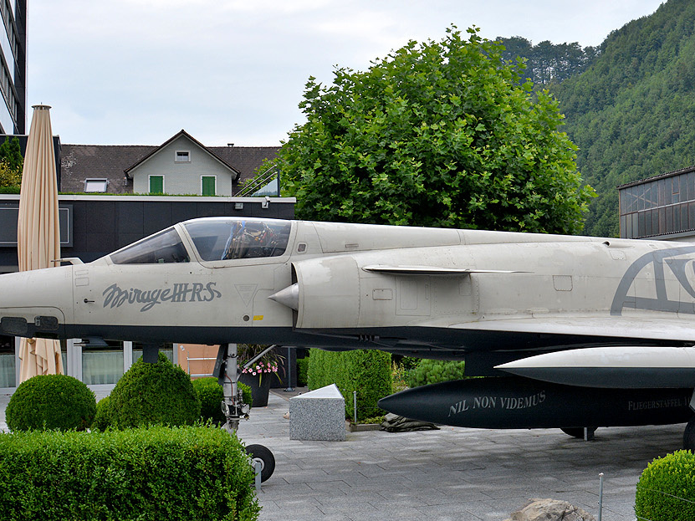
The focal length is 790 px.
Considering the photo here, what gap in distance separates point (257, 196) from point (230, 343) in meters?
13.0

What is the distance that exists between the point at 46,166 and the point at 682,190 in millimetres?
43453

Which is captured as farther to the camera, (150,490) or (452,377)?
(452,377)

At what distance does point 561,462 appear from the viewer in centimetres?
1209

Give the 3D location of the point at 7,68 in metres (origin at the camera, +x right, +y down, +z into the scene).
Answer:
(-15.49, -8.79, 38.36)

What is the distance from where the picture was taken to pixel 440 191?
49.8 ft

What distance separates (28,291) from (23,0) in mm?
43732

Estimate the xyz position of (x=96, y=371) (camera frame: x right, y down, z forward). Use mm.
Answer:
(-7080, 3184, 23086)

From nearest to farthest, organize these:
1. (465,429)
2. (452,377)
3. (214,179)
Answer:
(465,429) < (452,377) < (214,179)

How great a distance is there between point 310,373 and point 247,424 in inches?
153

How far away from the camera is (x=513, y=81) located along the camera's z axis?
17.1 meters

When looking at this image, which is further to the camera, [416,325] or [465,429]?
[465,429]

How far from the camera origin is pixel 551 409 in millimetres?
11228

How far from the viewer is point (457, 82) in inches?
635

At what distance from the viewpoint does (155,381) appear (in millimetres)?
11633

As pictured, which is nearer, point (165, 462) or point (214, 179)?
point (165, 462)

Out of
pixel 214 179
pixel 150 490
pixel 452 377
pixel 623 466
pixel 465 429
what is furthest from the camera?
pixel 214 179

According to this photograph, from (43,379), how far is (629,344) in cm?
922

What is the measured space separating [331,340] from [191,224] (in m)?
2.51

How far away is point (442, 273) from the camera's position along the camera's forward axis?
10886 millimetres

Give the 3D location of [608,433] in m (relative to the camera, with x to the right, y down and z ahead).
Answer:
(5.11, 3.39, 14.91)

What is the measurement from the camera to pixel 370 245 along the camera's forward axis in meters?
11.4

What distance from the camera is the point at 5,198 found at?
21763mm
